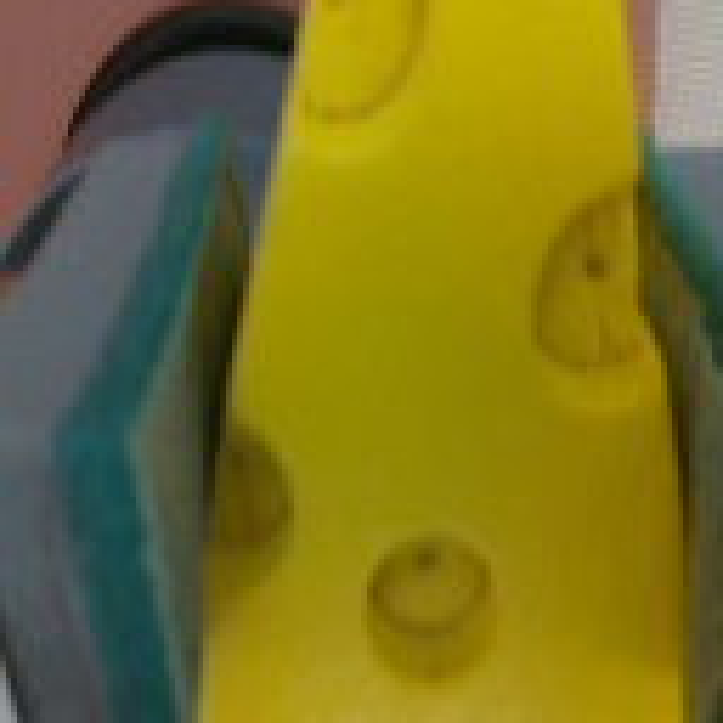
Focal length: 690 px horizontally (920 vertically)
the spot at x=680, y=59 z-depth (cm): 20.9
